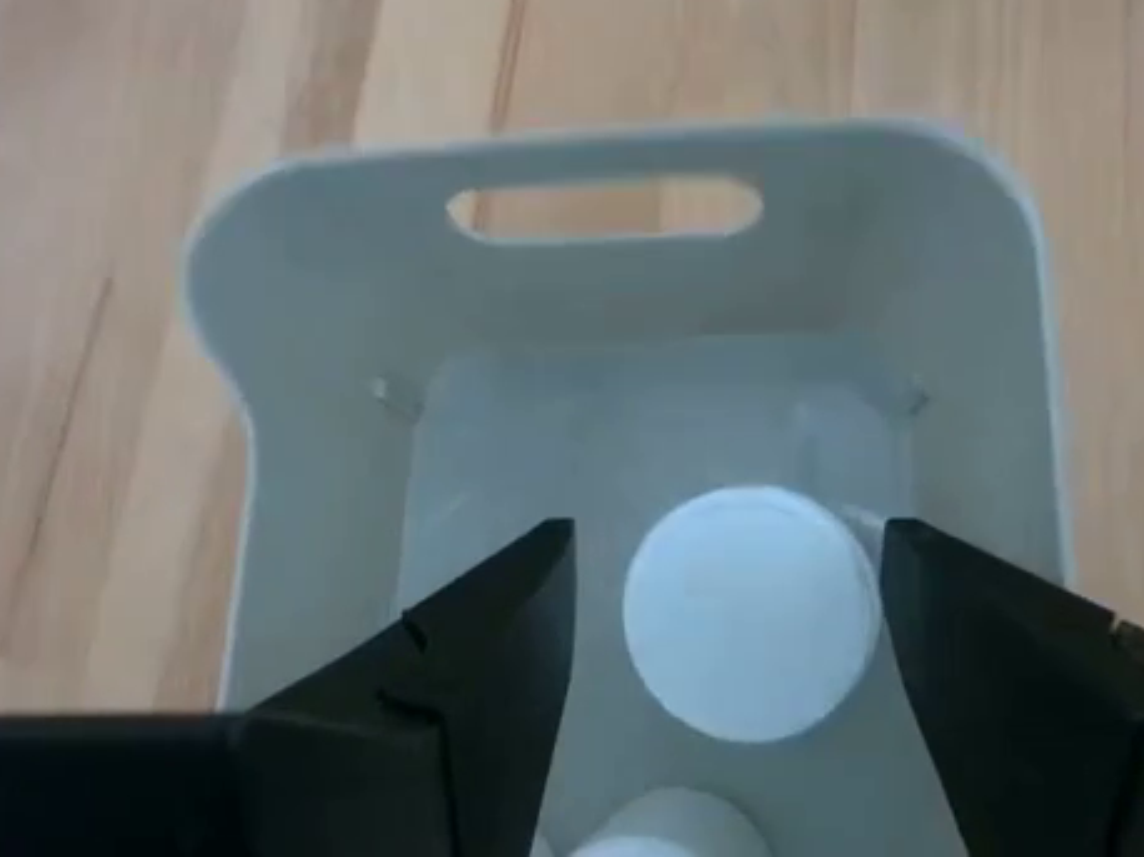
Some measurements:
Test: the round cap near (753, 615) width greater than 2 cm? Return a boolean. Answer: true
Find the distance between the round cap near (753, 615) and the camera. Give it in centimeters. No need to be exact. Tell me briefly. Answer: 10 cm.
